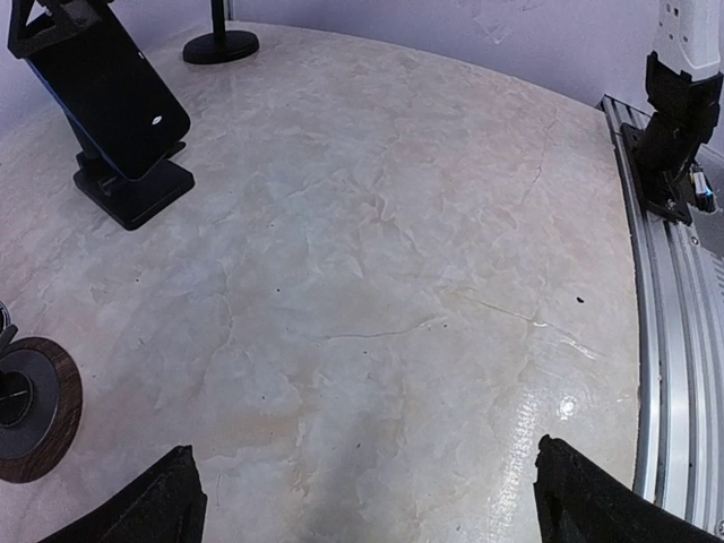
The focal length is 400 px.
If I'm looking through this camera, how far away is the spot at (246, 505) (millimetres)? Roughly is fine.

161 mm or so.

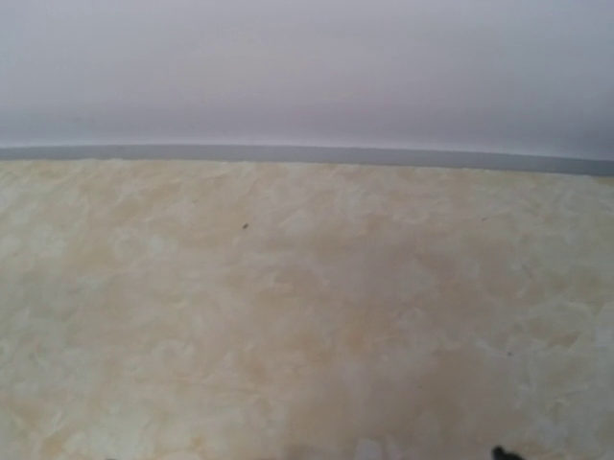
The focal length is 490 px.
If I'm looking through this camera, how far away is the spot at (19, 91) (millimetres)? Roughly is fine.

369 mm or so.

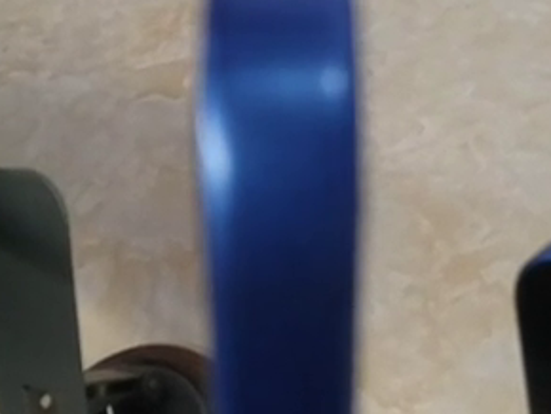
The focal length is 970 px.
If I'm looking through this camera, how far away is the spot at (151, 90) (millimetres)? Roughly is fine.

498 mm or so.

